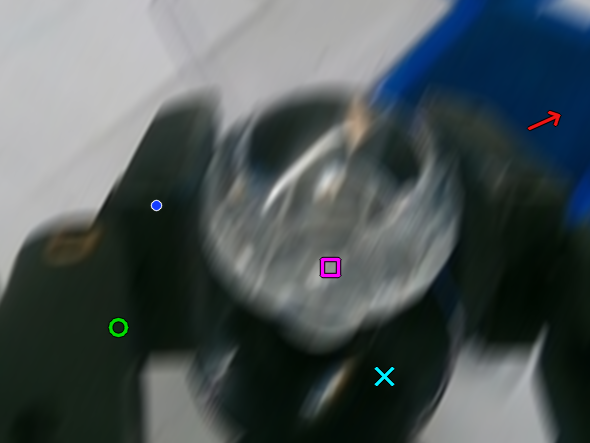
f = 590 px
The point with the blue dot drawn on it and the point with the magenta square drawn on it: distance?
Roughly 2.6cm.
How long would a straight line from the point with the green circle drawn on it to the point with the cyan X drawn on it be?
Roughly 6.6cm.
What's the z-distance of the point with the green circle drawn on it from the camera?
Roughly 6.3cm.
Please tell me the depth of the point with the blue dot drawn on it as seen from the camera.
Roughly 7.8cm.
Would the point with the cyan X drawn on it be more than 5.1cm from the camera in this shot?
Yep.
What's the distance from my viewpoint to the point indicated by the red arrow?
Roughly 20.2cm.
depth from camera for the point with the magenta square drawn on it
Roughly 8.6cm.
